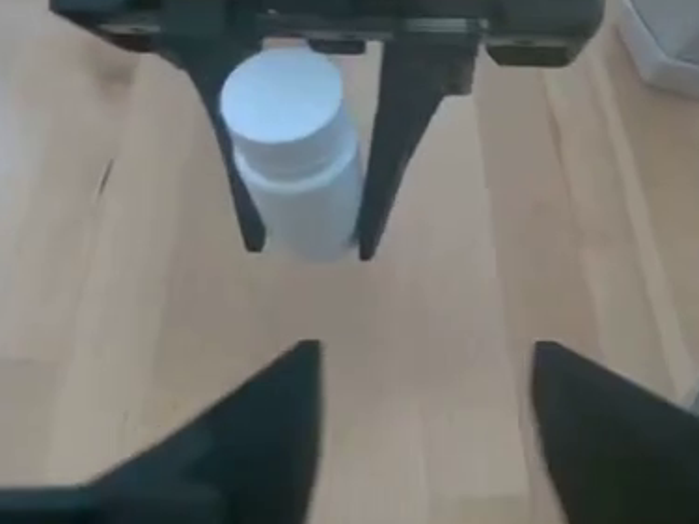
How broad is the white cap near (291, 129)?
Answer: About 0.034 m
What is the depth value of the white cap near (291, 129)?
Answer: About 0.170 m
